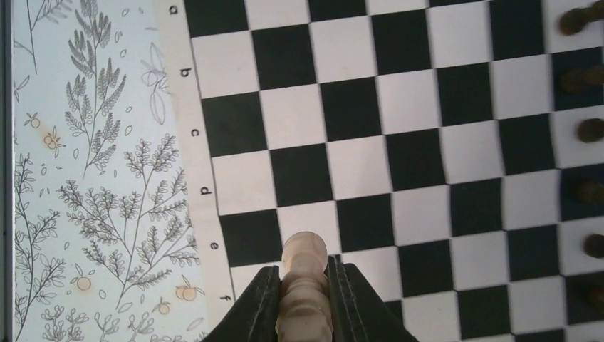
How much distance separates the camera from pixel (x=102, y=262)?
Depth: 20.0 cm.

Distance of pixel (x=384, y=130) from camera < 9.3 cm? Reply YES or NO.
NO

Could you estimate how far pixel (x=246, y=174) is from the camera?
I'd estimate 19.7 cm.

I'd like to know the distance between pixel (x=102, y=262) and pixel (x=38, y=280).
Looks like 4.5 cm.

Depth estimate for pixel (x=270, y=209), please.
The depth is 19.9 cm.

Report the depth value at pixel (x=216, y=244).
It's 20.0 cm away.

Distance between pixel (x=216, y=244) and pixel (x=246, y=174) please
The distance is about 5.0 cm.

